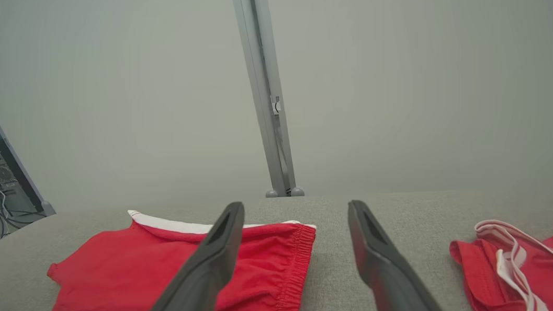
**Of the two, the point at (x=401, y=219) and the point at (x=437, y=269), which one is farther back?
A. the point at (x=401, y=219) B. the point at (x=437, y=269)**
A.

**How far back from the lens is the point at (x=551, y=298)?
A. 263 mm B. 164 mm**
B.

**How far back from the lens is the point at (x=112, y=177)?
A. 1912 mm B. 900 mm C. 424 mm D. 200 mm**
B.

**whats closer to the camera the point at (x=290, y=68) or the point at (x=236, y=224)
A. the point at (x=290, y=68) B. the point at (x=236, y=224)**
B.

**From where this photo was taken, how far away is the point at (x=290, y=78)?
A. 648 mm B. 1299 mm**
A.

